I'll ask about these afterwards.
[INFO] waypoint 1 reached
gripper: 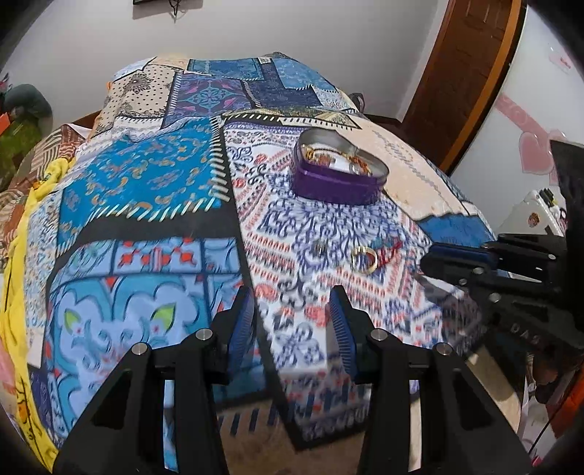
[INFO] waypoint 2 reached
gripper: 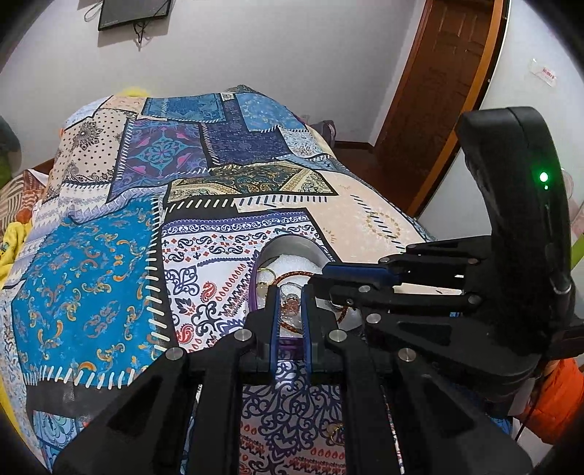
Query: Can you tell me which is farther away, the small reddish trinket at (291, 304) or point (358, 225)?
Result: point (358, 225)
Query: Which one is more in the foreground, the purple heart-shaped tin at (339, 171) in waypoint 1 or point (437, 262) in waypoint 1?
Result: point (437, 262) in waypoint 1
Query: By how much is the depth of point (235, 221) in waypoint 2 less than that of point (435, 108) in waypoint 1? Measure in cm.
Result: 119.3
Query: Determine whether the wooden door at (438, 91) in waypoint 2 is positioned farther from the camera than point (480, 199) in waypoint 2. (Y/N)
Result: Y
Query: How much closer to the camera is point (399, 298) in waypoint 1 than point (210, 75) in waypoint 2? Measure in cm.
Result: 86.2
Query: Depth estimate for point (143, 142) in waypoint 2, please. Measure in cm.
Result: 38.3
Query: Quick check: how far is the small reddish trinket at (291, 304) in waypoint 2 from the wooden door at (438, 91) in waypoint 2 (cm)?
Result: 195.0
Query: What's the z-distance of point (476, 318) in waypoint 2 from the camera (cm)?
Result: 6.7
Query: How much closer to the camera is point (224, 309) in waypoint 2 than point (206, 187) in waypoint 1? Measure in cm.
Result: 3.0
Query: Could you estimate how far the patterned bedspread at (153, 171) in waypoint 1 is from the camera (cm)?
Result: 19.4
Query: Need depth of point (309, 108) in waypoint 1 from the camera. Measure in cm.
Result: 37.3
